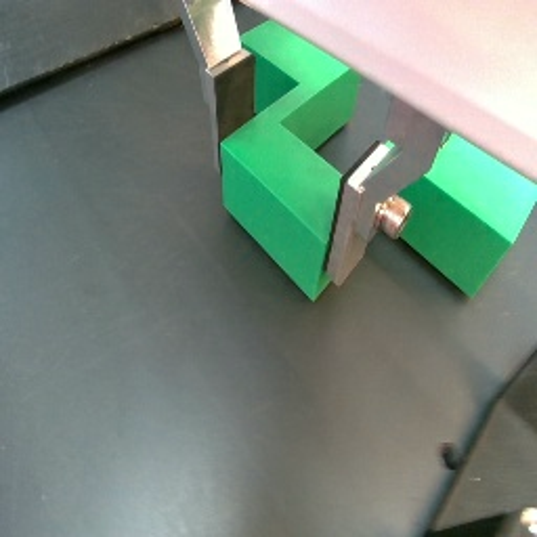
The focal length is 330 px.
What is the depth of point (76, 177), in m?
0.180
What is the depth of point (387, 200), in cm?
11.3
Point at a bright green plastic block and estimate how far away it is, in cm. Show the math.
Pixel: (277, 185)
Edge pixels: (222, 150), (332, 166)
Apparent span = √((332 − 222)² + (166 − 150)²) = 111 px
Physical span ≈ 5.2 cm
Distance from the camera = focal length × physical span / apparent span = 330 × 5.2 / 111 = 15.5 cm
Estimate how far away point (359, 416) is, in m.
0.128
